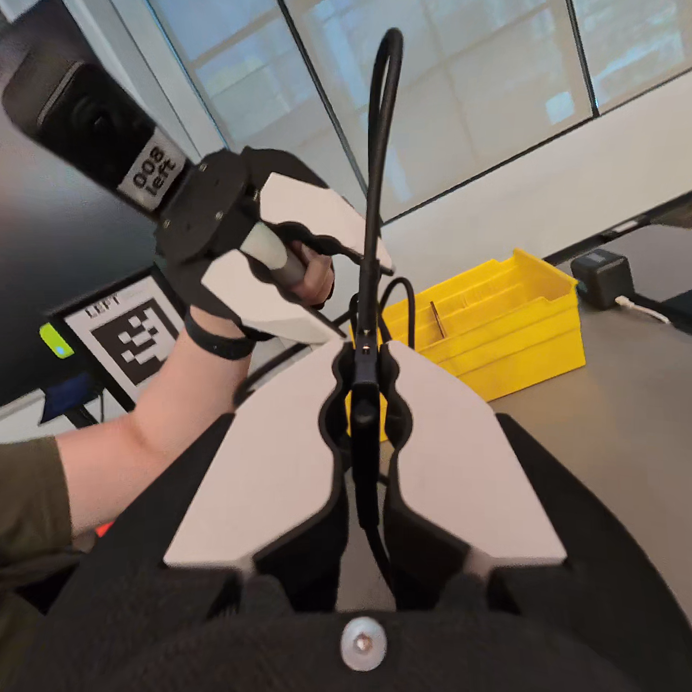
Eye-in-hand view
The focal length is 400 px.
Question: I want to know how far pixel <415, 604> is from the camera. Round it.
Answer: 27 centimeters

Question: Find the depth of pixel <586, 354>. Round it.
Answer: 44 centimeters

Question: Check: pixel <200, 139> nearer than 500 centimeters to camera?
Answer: yes

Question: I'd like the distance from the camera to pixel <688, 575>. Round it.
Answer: 21 centimeters

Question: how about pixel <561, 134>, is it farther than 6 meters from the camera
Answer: no

